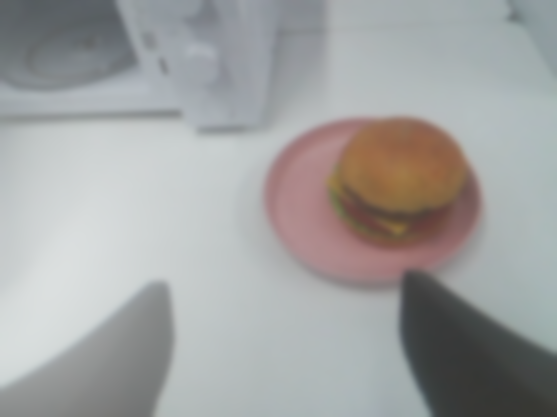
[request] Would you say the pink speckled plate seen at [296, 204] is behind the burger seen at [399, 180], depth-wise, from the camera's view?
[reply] yep
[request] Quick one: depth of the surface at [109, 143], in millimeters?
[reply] 548 mm
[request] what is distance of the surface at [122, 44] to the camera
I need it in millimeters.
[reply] 582 mm
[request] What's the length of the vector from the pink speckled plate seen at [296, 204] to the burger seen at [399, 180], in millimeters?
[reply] 131 mm
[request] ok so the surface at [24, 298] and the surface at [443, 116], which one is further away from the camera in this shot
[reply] the surface at [443, 116]
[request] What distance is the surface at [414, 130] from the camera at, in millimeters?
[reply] 366 mm
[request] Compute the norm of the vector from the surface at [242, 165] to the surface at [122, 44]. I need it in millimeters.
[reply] 247 mm
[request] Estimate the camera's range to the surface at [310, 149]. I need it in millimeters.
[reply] 489 mm
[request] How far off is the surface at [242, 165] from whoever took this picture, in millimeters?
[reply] 503 mm
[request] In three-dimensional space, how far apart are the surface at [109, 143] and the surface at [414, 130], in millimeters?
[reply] 374 mm
